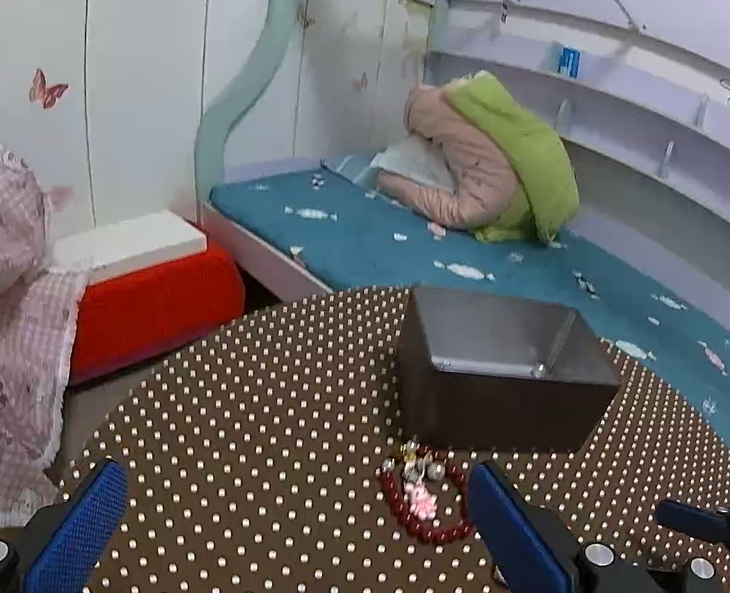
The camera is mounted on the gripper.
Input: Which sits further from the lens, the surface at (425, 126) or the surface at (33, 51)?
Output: It would be the surface at (425, 126).
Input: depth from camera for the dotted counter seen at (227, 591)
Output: It's roughly 161 mm from the lens.
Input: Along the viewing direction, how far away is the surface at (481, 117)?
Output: 1314 mm or so.
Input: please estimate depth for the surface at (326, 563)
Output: Estimated at 186 mm.
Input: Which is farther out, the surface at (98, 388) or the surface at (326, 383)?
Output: The surface at (98, 388).
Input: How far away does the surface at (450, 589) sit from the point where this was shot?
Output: Somewhere near 181 mm.
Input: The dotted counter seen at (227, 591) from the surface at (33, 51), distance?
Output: Straight line: 1372 mm.
